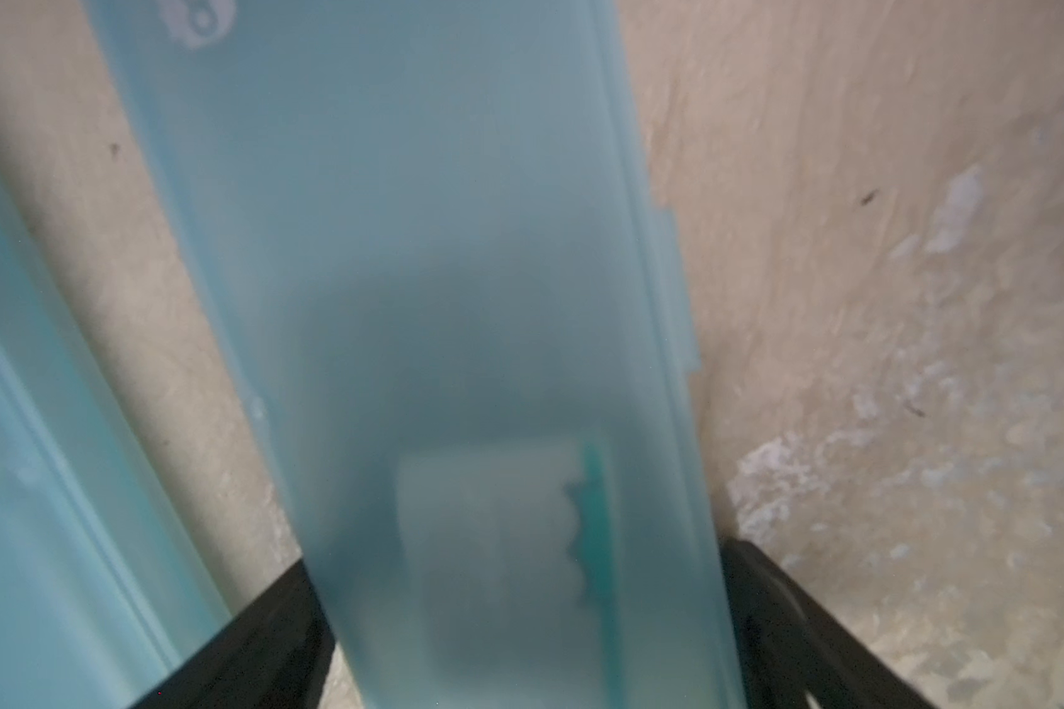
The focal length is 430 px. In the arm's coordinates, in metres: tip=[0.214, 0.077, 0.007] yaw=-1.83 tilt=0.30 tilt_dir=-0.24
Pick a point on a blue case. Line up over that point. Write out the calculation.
Blue case: at (76, 592)
Going straight down, the gripper lands at: (535, 563)
Offset right in the image ≈ -0.091 m
Offset up in the image ≈ 0.004 m
Image right, in the arm's axes = (cos(yaw), sin(yaw)) = (cos(-1.83), sin(-1.83)) = (-0.256, -0.967)
Image up, in the arm's axes = (-sin(yaw), cos(yaw)) = (0.967, -0.256)
Move = offset right × image right + offset up × image up = -0.091 × (-0.256, -0.967) + 0.004 × (0.967, -0.256) = (0.027, 0.087) m
New position = tip + move = (0.214, 0.077) + (0.027, 0.087) = (0.241, 0.164) m
Distance to move = √(0.027² + 0.087²) = 0.091 m
Lined up before moving (within 0.02 m)? 0.091 ≥ 0.02, so no
